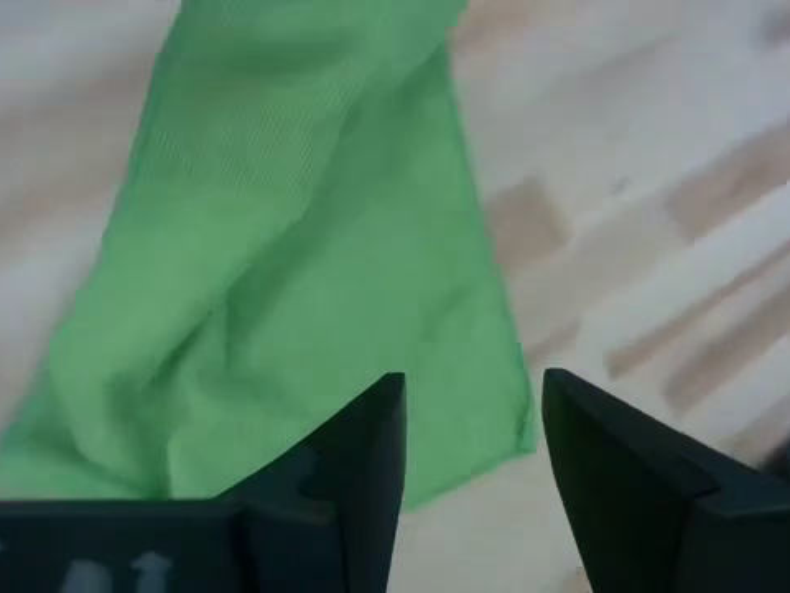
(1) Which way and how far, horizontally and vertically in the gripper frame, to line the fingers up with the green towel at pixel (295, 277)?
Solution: 3.1 inches to the left, then 1.2 inches down.
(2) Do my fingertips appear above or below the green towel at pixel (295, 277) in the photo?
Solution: Below.
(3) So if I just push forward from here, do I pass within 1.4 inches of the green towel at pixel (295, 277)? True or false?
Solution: False.
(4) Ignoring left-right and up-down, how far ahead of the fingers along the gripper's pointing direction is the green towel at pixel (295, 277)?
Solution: About 7.0 inches.
